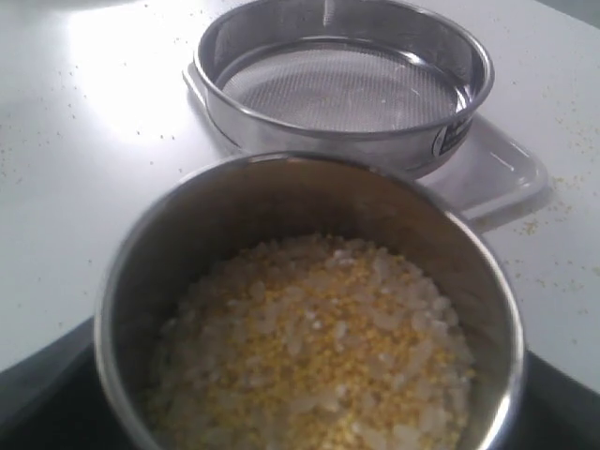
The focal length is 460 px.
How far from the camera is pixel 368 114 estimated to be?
14.72 inches

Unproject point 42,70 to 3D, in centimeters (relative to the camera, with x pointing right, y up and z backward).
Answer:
(-23.1, 12.2, -42.1)

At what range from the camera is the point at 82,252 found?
27.5 cm

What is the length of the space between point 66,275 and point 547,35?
20.56 inches

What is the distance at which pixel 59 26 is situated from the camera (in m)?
0.487

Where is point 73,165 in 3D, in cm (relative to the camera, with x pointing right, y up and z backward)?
(-16.0, 2.9, -33.0)

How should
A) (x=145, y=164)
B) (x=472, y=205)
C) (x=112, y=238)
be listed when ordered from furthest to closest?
(x=145, y=164) → (x=472, y=205) → (x=112, y=238)

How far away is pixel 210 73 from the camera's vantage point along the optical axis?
1.154ft

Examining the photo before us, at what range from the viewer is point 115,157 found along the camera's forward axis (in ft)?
1.105

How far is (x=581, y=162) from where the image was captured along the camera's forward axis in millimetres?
348

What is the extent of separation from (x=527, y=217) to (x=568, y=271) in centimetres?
4.5

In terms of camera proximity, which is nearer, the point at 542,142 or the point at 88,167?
the point at 88,167

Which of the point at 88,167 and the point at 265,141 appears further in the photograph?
the point at 88,167

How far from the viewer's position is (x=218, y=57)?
1.214 feet

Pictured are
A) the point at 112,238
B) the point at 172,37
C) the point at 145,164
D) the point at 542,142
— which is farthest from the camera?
the point at 172,37

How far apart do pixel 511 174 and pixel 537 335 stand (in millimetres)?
126

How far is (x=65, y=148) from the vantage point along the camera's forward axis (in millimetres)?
343

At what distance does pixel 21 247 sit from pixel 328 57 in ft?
0.971

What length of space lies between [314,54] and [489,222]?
23.1 cm

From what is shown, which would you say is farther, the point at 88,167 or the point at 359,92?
the point at 359,92

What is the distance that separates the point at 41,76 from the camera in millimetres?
414

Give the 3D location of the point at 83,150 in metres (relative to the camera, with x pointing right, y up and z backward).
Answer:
(-0.158, 0.041, -0.342)

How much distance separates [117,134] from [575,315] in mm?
327
